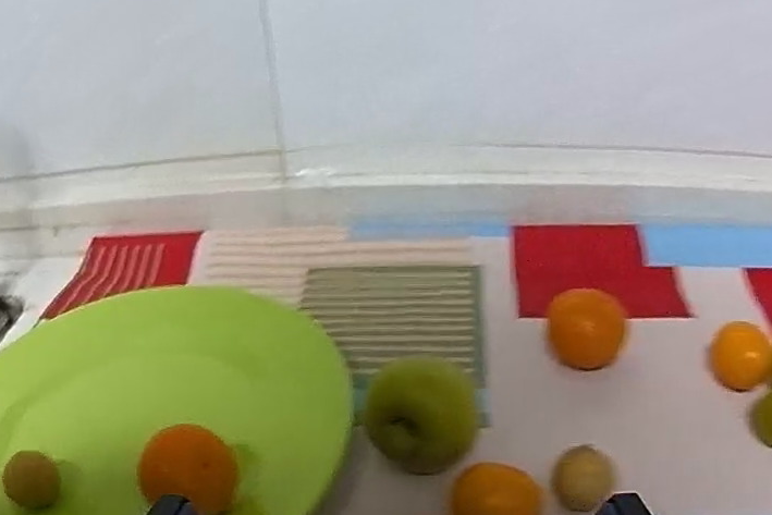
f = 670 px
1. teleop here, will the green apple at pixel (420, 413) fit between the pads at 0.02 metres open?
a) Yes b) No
b
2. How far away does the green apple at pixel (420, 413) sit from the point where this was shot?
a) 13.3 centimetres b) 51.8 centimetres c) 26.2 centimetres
c
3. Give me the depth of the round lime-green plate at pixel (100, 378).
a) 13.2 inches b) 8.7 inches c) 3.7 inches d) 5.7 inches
a
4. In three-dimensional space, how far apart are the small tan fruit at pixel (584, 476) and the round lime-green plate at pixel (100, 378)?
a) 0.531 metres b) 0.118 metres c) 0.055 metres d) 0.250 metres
d
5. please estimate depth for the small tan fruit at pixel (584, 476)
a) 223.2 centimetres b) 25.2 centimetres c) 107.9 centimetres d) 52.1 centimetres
b
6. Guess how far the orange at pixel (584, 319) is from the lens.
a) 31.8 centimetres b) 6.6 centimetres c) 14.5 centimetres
a
